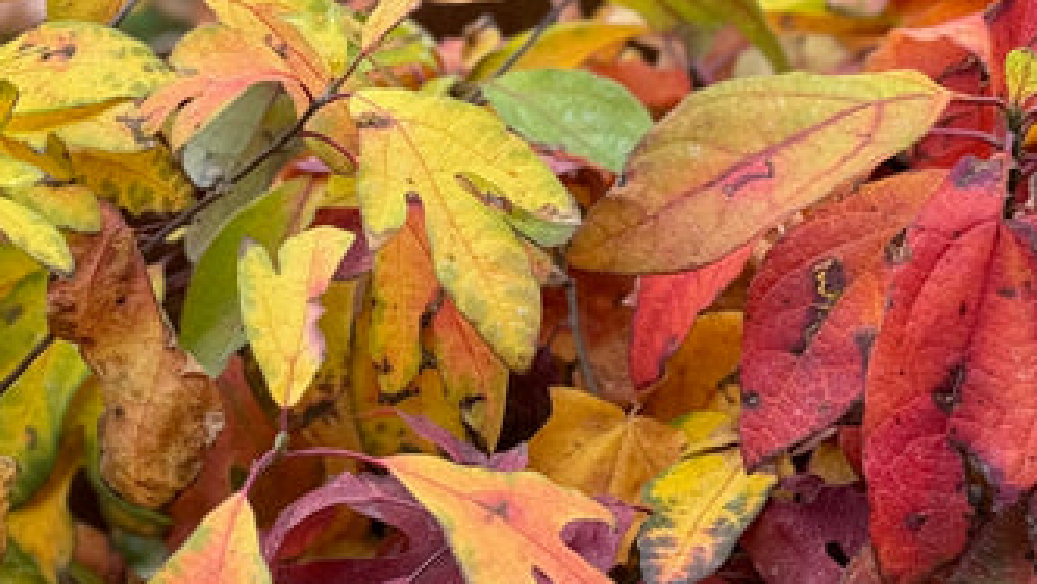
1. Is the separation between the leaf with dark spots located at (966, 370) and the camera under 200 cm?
Yes
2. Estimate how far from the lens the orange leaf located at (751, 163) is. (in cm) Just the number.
90.0
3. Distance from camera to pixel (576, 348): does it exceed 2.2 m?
No
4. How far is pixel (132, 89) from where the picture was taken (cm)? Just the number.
88.2
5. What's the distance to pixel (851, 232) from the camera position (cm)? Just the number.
90.5
